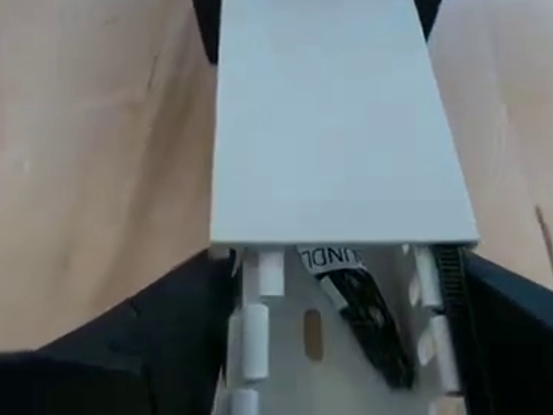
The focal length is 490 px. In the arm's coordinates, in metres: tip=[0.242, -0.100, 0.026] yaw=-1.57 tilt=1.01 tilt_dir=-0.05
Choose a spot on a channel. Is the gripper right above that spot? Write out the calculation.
Channel: pixel (334, 137)
Where the gripper would land: (322, 271)
Gap right in the image ≈ 0.000 m
Gap up in the image ≈ 0.017 m
Image right, in the arm's axes = (cos(yaw), sin(yaw)) = (cos(-1.57), sin(-1.57)) = (0.001, -1.000)
Image up, in the arm's axes = (-sin(yaw), cos(yaw)) = (1.000, 0.001)
Move = gap right × image right + gap up × image up = 0.000 × (0.001, -1.000) + 0.017 × (1.000, 0.001) = (0.017, 0.000) m
Goal = tip + move = (0.242, -0.100) + (0.017, 0.000) = (0.259, -0.100) m
Distance to move = √(0.017² + 0.000²) = 0.017 m
Lined up (within 0.02 m)? 0.017 < 0.02, so yes
